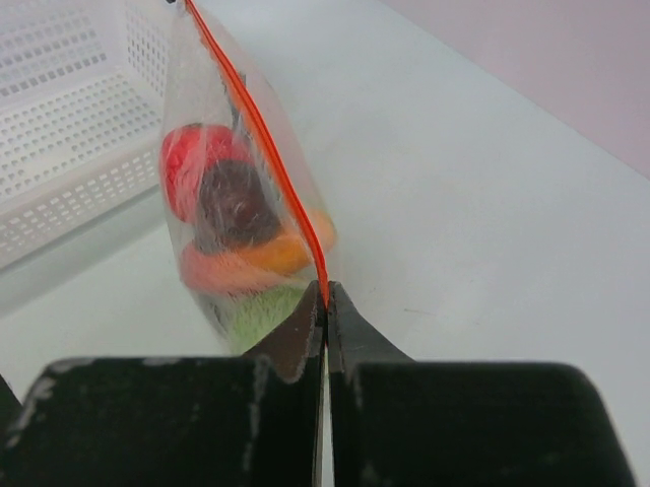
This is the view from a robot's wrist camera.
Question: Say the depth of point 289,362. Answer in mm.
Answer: 79 mm

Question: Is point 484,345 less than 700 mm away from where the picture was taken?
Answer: Yes

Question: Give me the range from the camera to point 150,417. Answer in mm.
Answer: 32 mm

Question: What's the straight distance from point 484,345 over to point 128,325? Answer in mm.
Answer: 346 mm

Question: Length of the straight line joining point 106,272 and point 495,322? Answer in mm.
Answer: 395 mm

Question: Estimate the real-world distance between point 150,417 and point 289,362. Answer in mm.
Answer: 48 mm

